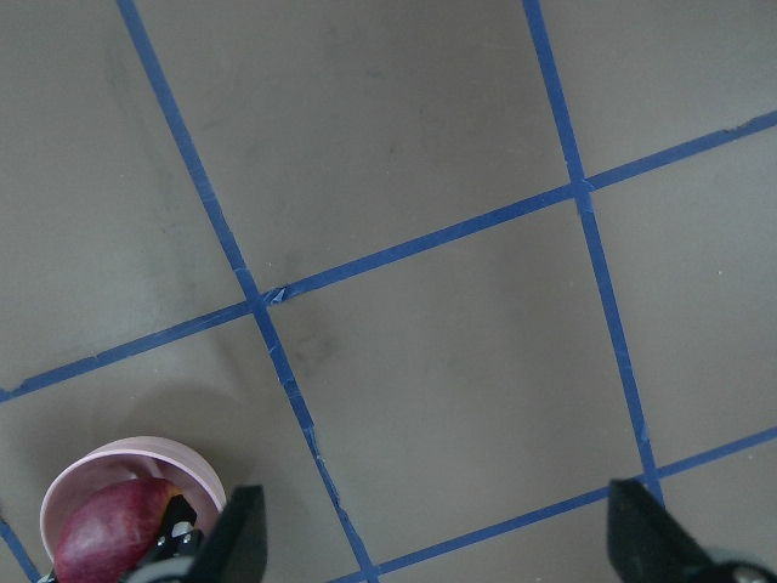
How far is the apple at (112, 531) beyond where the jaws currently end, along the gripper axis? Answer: Approximately 157 mm
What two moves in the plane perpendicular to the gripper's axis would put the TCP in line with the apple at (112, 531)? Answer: Left 177 mm, then down 98 mm
